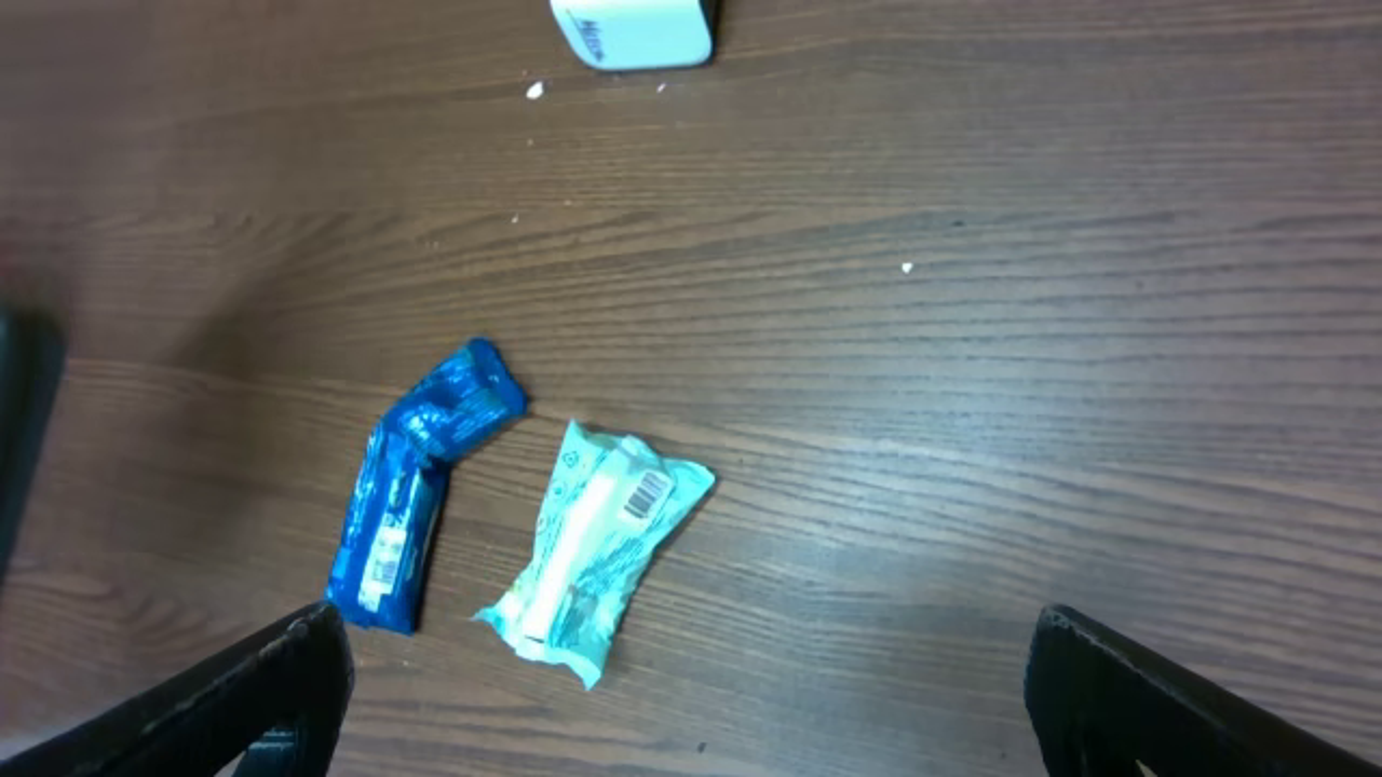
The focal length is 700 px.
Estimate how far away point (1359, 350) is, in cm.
28.8
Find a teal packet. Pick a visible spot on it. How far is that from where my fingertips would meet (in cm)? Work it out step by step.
Where the fingertips would meet: at (682, 642), depth ≈ 9.5 cm
Teal packet: at (627, 493), depth ≈ 34.9 cm
Ahead = object depth − fingertip depth = 34.9 − 9.5 = 25.4 cm
Right of the fingertips ≈ -2.8 cm
Down from the fingertips ≈ 1.9 cm
Total distance = √(ahead² + right² + down²) = √(25.4² + (-2.8)² + 1.9²) = 25.6 cm
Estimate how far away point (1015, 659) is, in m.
0.308
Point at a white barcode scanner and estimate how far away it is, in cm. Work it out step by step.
Position in the image: (631, 44)
Edge pixels: (566, 35), (711, 35)
Apparent span = 711 − 566 = 145 px
True span ≈ 8.7 cm
Distance from the camera = focal length × true span / apparent span = 700 × 8.7 / 145 = 42.0 cm
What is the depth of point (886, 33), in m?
0.384
